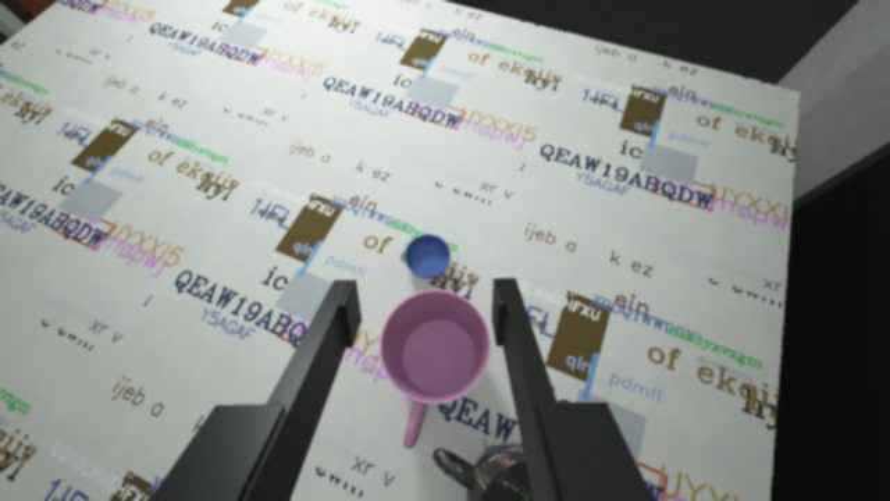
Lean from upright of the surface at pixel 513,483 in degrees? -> 90°
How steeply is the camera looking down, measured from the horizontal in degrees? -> 67°
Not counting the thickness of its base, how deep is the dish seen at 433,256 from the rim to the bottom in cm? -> 1.6 cm
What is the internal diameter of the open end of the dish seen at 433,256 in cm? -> 5.0 cm
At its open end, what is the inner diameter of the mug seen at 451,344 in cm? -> 9.4 cm
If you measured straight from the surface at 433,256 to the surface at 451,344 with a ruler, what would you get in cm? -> 10.5 cm
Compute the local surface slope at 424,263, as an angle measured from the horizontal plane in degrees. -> 0°
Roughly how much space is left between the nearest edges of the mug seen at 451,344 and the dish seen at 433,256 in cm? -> 4.1 cm
